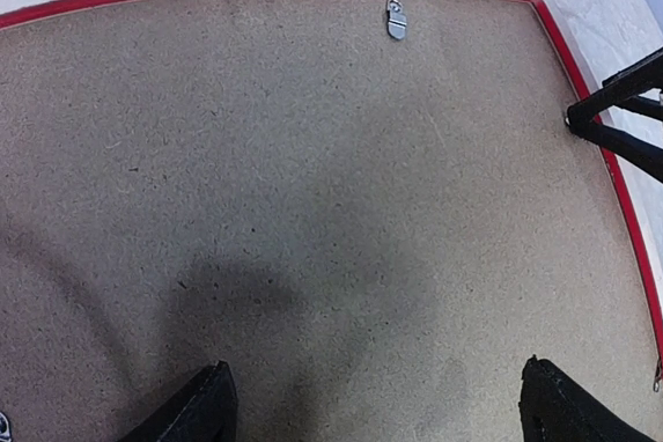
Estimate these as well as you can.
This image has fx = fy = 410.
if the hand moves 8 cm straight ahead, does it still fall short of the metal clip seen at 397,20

yep

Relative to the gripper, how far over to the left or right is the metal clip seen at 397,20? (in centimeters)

right: 1.0 cm

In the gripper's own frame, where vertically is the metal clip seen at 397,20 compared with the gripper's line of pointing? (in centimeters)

up: 7.8 cm

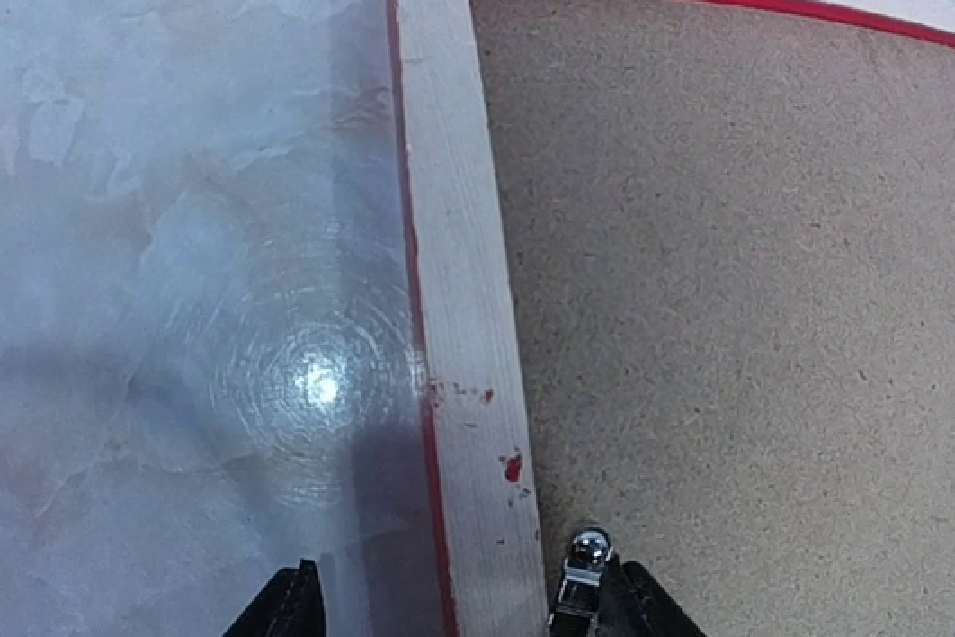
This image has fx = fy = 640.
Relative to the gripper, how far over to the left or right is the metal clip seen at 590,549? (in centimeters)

right: 2.3 cm

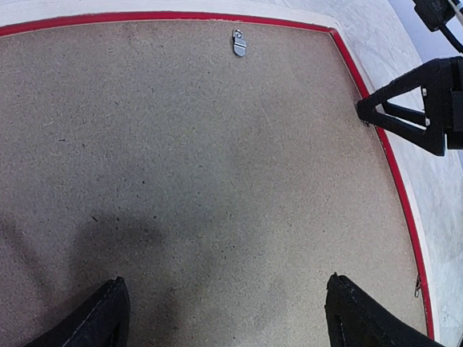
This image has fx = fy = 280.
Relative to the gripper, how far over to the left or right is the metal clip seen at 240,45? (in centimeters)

right: 1.0 cm

